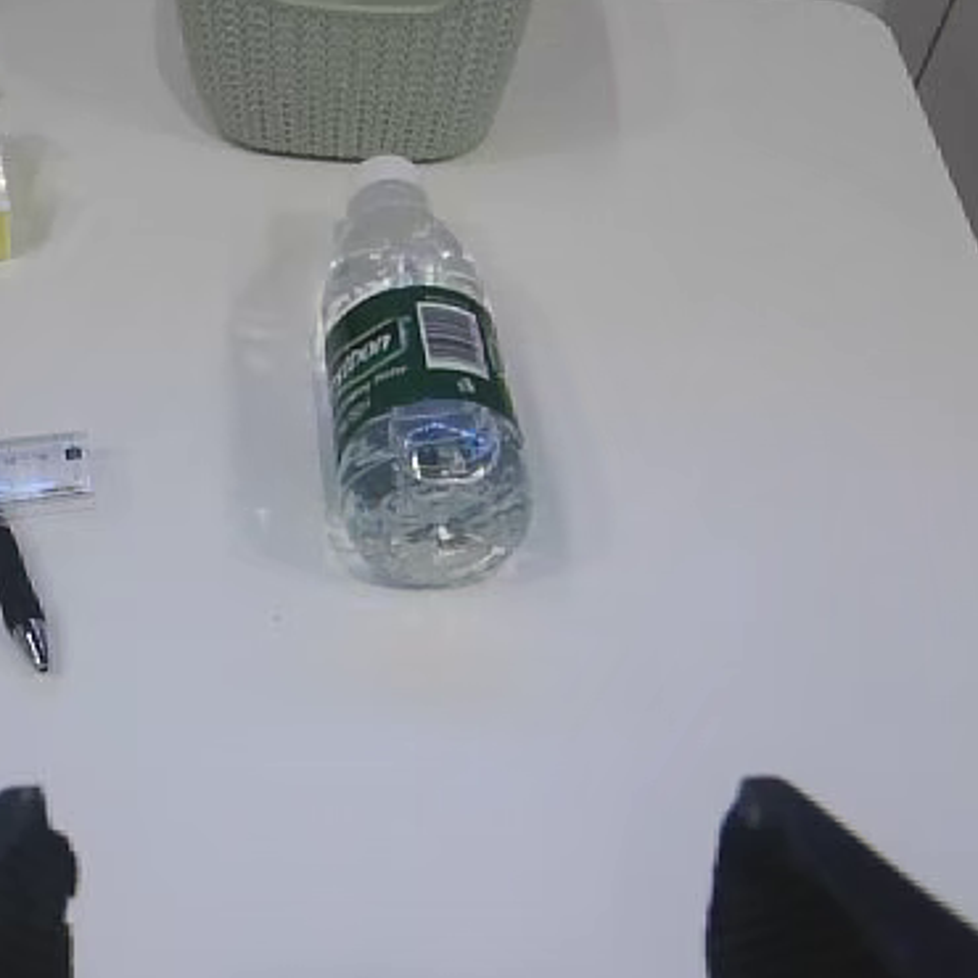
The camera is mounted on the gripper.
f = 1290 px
Measure how far the bottle @ x=418, y=389 is from the gripper's fingertips.
28.1 centimeters
